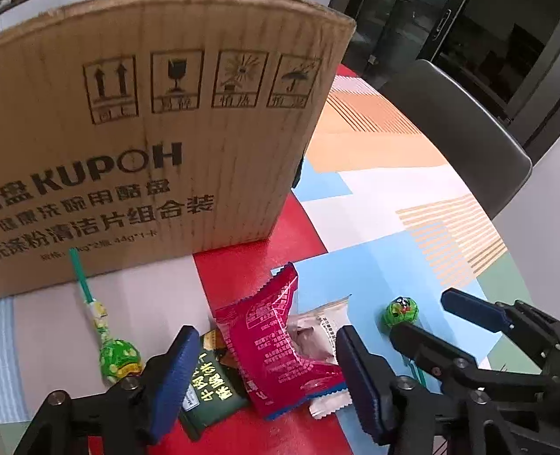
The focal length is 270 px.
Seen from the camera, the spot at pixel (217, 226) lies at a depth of 0.15 m.
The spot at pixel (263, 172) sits 0.13 m from the camera.
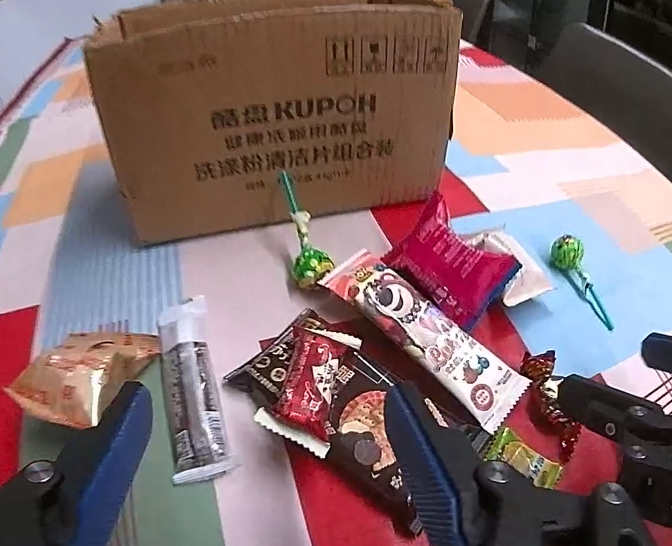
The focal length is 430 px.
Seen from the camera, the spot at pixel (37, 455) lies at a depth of 0.17 m.
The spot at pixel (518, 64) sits 1.67 m from the camera.
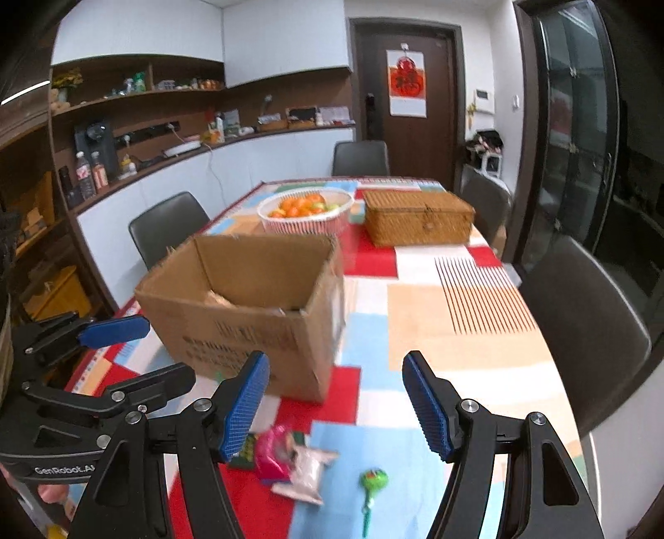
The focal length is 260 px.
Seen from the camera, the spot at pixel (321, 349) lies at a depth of 0.24 m.
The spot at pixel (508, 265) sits 1.75 m from the camera.
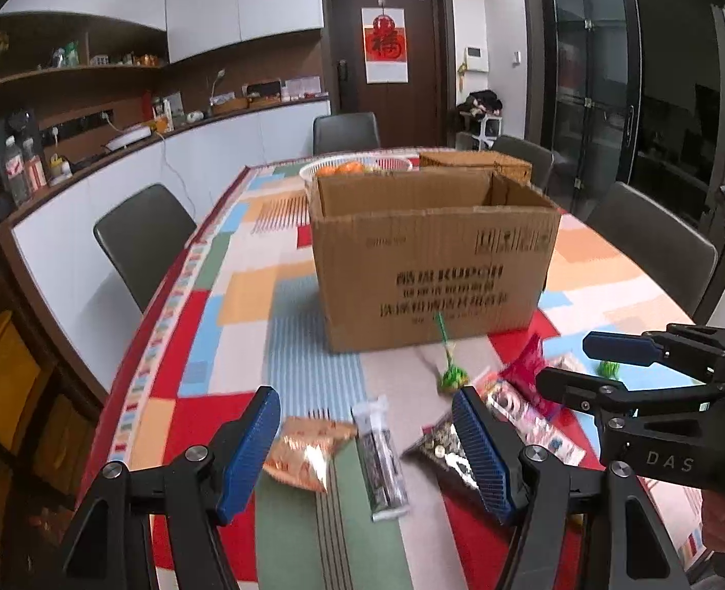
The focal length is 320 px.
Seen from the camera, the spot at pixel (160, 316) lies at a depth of 0.40 m.
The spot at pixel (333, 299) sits 0.28 m from the camera.
